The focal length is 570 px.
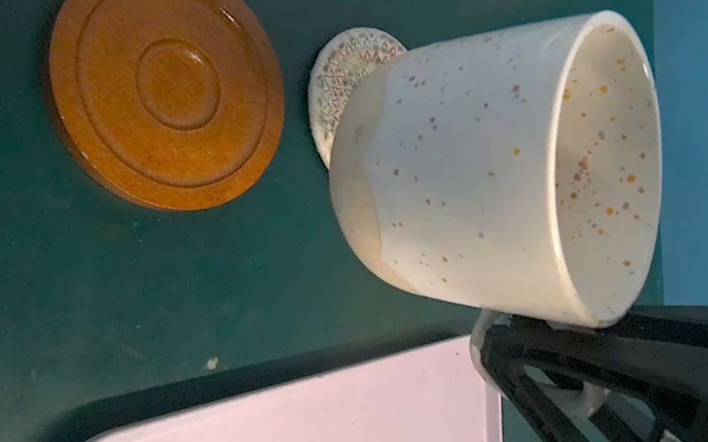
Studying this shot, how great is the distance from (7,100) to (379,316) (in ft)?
0.720

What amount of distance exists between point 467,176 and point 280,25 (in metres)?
0.197

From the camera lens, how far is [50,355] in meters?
0.244

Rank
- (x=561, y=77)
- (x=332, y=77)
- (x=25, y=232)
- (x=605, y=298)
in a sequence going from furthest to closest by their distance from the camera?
(x=332, y=77) > (x=25, y=232) > (x=605, y=298) > (x=561, y=77)

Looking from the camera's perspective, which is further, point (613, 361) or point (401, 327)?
point (401, 327)

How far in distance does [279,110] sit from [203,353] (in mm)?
117

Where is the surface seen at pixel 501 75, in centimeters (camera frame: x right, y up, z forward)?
(4.1, 3.7, 15.3)

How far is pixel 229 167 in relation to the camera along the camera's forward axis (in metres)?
0.286

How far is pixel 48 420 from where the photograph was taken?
0.799ft

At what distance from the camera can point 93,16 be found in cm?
24.4

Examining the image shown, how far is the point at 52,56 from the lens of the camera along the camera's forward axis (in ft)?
0.766

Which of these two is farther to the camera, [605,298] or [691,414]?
[605,298]

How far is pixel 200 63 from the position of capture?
0.279 m

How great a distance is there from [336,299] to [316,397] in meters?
0.050

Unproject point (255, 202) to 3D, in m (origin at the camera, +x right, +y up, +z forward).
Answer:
(-0.049, 0.009, 0.305)

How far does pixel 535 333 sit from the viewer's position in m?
0.181

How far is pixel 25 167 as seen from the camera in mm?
237

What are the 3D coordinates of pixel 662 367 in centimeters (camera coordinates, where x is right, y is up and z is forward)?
(8.3, -3.7, 14.7)

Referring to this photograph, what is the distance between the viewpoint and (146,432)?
0.860 feet

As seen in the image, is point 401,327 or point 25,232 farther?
point 401,327

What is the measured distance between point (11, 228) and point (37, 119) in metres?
0.040

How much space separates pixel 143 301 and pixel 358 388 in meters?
0.138

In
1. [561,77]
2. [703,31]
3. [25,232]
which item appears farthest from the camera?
[703,31]
